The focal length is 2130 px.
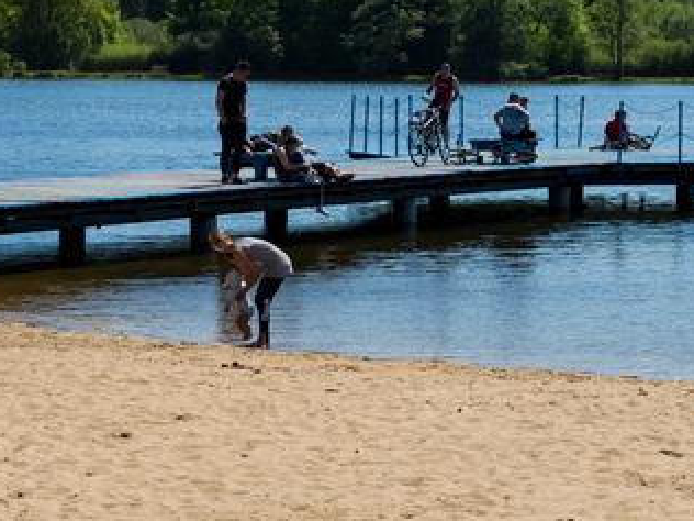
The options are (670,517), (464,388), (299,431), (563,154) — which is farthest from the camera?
(563,154)

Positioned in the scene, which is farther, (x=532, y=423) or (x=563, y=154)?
(x=563, y=154)

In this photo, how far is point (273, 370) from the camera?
15712 mm

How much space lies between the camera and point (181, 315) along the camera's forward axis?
22546mm

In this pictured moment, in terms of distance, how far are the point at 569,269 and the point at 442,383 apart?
44.9 ft

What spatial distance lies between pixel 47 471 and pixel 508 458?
262 cm

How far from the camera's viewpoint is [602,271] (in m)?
28.6

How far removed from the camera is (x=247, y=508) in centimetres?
1057

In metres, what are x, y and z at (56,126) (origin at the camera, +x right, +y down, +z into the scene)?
(-10.13, -4.66, 74.01)

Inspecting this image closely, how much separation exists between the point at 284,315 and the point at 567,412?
909 centimetres

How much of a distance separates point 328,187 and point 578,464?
1970 cm

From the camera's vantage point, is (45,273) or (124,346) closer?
(124,346)

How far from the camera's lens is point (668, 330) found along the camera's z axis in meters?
22.2

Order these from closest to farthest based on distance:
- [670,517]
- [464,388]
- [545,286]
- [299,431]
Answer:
1. [670,517]
2. [299,431]
3. [464,388]
4. [545,286]

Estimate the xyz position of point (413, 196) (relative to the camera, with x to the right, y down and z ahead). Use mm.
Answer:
(1077, -1026, 34409)

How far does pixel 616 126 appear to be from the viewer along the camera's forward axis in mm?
39598

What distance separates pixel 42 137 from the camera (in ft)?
220

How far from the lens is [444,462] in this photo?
39.0 ft

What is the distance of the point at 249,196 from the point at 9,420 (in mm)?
17530

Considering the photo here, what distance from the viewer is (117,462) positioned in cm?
1155

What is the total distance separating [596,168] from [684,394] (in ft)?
74.5

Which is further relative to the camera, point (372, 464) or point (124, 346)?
point (124, 346)

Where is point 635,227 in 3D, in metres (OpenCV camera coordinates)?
(4.86, -0.56, 36.11)
